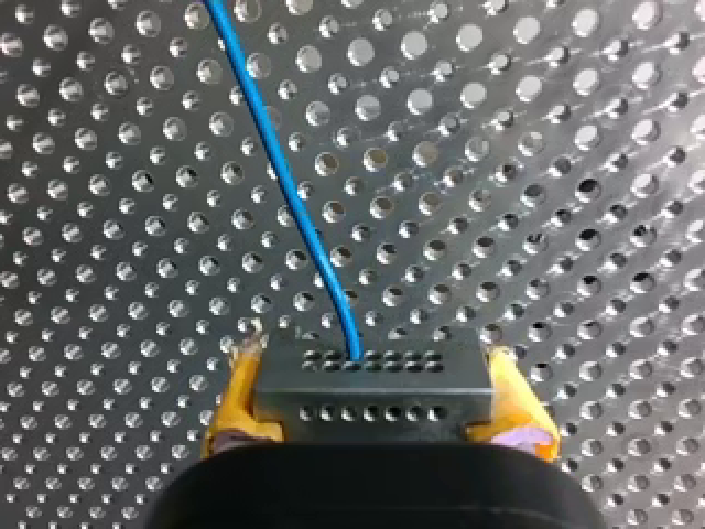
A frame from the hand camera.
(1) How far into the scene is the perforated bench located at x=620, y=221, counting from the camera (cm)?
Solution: 25.7 centimetres
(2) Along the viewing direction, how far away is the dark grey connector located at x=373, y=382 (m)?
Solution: 0.114 metres
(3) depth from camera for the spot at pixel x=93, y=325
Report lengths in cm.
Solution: 31.7 centimetres
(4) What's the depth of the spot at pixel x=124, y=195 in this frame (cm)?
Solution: 28.8 centimetres
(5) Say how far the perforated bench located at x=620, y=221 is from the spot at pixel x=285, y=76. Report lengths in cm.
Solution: 14.1 centimetres
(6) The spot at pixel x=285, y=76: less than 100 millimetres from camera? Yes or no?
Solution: no
